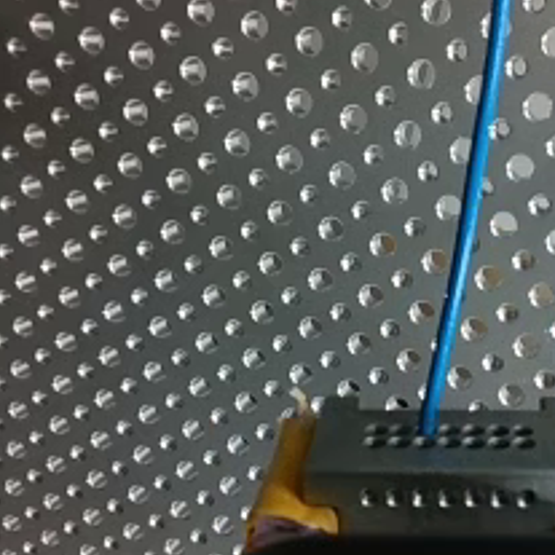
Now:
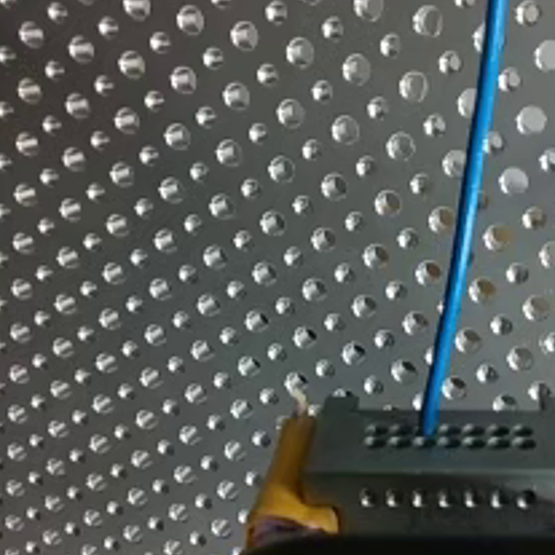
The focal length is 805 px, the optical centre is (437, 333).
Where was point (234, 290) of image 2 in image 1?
[233, 328]
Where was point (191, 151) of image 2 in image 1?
[192, 194]
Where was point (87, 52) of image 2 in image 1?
[92, 99]
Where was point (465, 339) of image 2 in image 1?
[457, 375]
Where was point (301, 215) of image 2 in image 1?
[299, 256]
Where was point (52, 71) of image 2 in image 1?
[57, 116]
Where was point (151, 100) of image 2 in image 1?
[154, 146]
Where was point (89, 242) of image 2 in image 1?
[92, 281]
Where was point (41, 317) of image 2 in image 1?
[44, 353]
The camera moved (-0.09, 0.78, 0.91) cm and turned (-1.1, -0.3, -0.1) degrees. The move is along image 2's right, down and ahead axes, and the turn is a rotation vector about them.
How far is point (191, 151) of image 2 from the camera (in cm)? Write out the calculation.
Match in image 1: (192, 194)
Lens distortion: small
Corrected for the turn = (192, 194) rotated by (1.1, 0.3, 0.1) degrees = (196, 178)
Parallax in y = 178 - 151 = 27 px
Pixels from centre = 178 - 333 = -155 px
Depth = (focal length · move down - pixels from centre · move ahead) / parallax = (805 · 0.78 - (-155) · 0.91) / 27 = (627.9 - (-141.05)) / 27 = 768.95 / 27 = 28.5 cm
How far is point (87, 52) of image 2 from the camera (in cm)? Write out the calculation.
Match in image 1: (92, 99)
Lens distortion: small
Corrected for the turn = (92, 99) rotated by (1.1, 0.3, 0.1) degrees = (95, 82)
Parallax in y = 82 - 52 = 30 px
Pixels from centre = 82 - 333 = -251 px
Depth = (focal length · move down - pixels from centre · move ahead) / parallax = (805 · 0.78 - (-251) · 0.91) / 30 = (627.9 - (-228.41)) / 30 = 856.31 / 30 = 28.5 cm
